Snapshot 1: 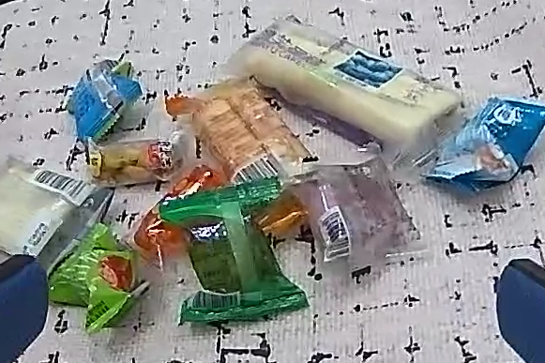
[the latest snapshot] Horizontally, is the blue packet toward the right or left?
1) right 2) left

1)

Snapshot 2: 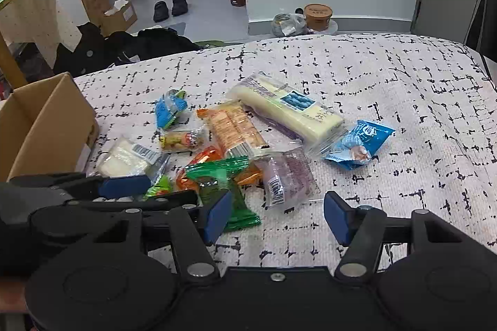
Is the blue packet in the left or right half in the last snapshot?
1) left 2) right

2)

